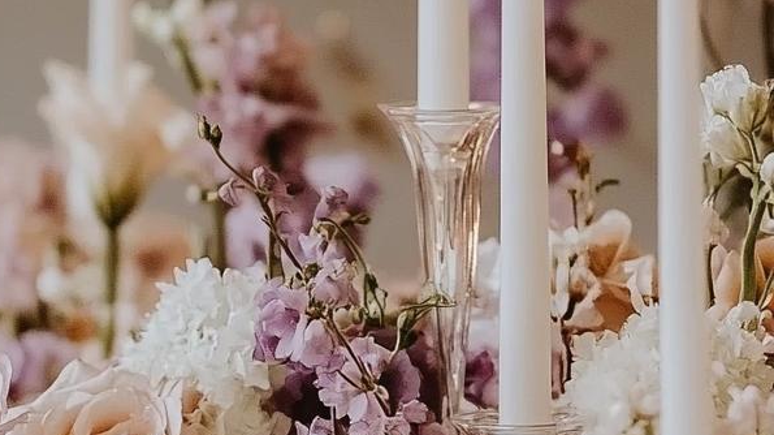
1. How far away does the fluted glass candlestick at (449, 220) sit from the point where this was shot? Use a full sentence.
From the lens, the fluted glass candlestick at (449, 220) is about 1.27 m away.
